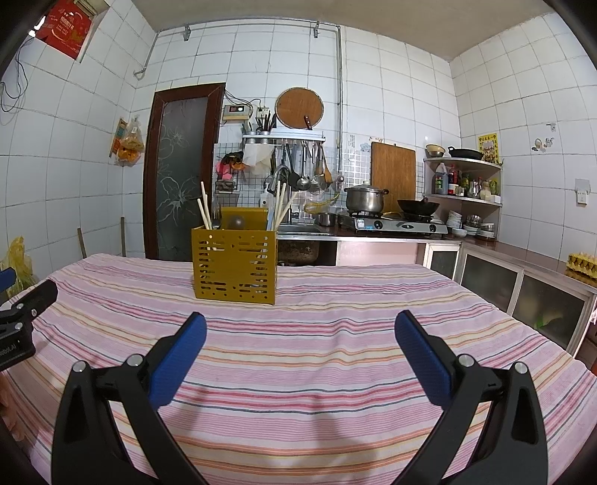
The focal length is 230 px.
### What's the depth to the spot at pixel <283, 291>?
44 centimeters

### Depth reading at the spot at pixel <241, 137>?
153 centimeters

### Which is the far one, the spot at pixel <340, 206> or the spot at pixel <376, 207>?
The spot at pixel <340, 206>

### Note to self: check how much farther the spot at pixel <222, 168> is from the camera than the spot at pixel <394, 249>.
25 centimeters

